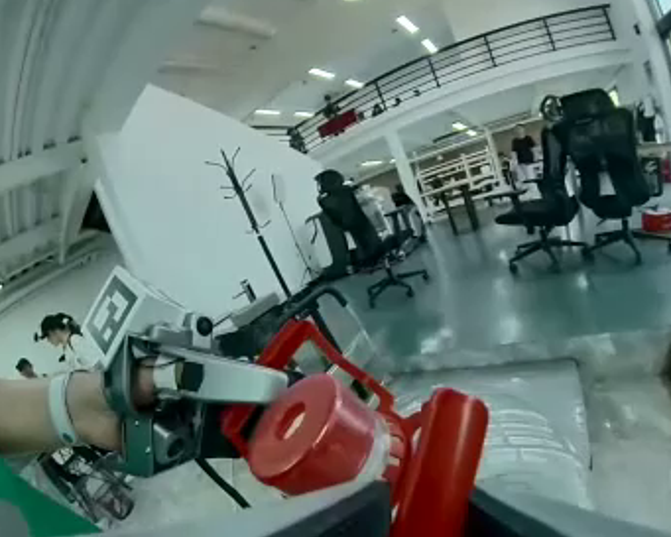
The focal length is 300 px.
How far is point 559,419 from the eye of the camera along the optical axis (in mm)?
784

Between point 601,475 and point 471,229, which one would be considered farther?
point 471,229

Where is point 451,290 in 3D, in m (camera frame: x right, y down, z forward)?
(0.891, 0.149, 2.198)

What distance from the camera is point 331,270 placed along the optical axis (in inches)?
182.30

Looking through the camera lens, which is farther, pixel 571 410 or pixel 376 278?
pixel 376 278

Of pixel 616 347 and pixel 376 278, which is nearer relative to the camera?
pixel 616 347

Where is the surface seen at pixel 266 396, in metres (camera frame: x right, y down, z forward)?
(-0.051, 0.085, 0.198)

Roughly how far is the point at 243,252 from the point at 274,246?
672mm

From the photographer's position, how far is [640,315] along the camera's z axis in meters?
0.889

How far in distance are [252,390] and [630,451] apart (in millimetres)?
1346

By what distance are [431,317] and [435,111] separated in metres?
5.347

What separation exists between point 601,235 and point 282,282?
2.634 m

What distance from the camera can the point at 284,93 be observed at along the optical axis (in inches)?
286.45

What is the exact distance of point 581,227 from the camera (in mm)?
1909

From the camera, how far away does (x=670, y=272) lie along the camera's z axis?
40.85 inches

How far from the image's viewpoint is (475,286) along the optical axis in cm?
206.2

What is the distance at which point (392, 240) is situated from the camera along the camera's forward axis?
2.470 m

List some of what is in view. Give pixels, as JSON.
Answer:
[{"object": "cap", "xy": [313, 433]}]
